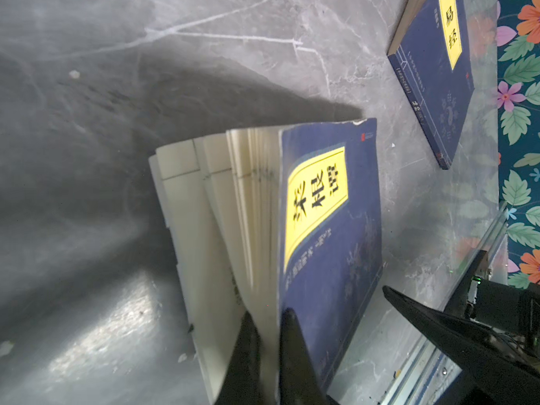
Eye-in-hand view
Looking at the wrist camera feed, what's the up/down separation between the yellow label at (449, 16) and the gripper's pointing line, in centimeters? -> up 10.3 cm
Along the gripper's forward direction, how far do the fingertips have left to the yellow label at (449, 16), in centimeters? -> 27.1 cm
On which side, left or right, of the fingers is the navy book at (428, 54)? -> right
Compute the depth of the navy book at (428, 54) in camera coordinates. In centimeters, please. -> 28.1 cm
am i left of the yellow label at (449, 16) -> yes
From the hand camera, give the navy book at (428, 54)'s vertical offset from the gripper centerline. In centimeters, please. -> up 6.8 cm
